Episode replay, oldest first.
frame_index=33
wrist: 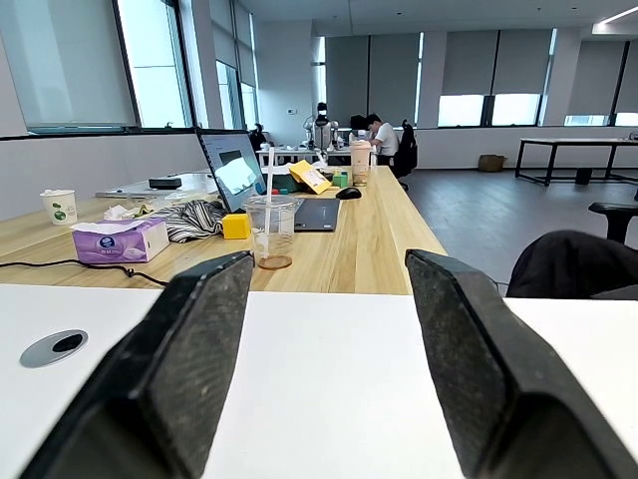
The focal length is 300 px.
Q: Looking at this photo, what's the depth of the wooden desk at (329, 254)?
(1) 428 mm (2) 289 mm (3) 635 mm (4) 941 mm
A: 3
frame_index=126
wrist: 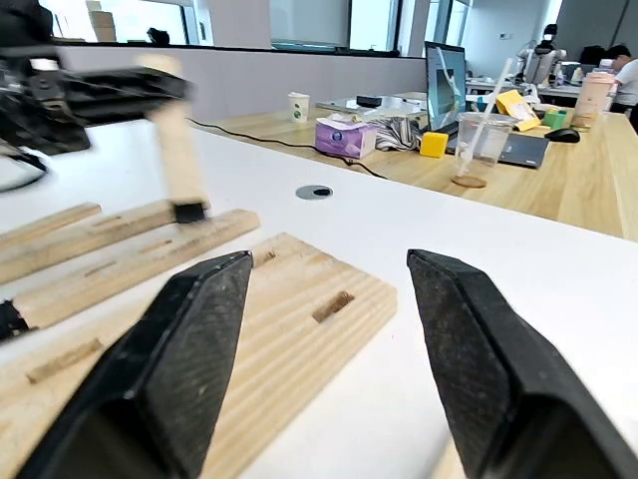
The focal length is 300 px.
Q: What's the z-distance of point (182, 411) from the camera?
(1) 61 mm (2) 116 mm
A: 1
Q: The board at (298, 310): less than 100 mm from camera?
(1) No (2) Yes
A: 1
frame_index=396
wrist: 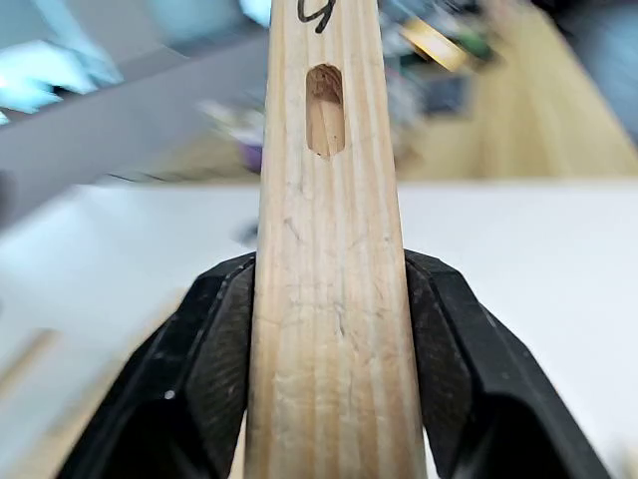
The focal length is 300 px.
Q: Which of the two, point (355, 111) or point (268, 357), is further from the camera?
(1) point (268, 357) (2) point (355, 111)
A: 2
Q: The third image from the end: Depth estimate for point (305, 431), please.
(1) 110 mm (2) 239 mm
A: 2
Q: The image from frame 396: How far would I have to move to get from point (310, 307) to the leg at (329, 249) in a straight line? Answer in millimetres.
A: 16 mm.
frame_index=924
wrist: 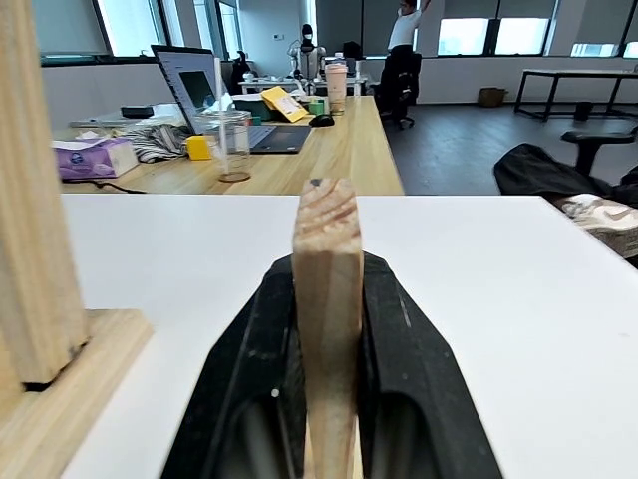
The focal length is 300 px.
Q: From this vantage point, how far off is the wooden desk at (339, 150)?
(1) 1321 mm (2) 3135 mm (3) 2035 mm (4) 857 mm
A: 4
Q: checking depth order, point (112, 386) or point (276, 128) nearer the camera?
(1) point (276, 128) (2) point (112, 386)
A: 2
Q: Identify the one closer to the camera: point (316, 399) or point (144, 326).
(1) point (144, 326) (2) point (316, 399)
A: 2
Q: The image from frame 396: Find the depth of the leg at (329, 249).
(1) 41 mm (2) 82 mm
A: 2
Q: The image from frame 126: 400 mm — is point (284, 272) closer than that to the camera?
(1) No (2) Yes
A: 2
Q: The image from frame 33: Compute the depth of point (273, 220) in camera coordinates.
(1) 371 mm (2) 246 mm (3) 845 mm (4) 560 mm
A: 4
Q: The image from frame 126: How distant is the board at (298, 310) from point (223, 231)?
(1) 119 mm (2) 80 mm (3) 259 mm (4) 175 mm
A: 4
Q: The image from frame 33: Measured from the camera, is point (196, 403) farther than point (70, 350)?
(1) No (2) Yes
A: 1
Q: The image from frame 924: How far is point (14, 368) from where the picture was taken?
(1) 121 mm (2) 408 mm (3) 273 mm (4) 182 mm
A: 4
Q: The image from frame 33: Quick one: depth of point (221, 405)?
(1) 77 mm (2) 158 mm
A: 1
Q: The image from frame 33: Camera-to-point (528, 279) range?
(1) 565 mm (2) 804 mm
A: 2
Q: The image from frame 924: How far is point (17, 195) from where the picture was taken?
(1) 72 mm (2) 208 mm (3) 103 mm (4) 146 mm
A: 4
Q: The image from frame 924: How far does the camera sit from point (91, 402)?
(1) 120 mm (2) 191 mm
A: 2
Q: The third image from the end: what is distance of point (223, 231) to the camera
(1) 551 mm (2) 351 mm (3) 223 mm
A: 2
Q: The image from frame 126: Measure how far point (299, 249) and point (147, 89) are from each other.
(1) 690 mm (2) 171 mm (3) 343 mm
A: 2
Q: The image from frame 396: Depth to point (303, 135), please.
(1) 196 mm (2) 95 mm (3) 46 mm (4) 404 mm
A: 2
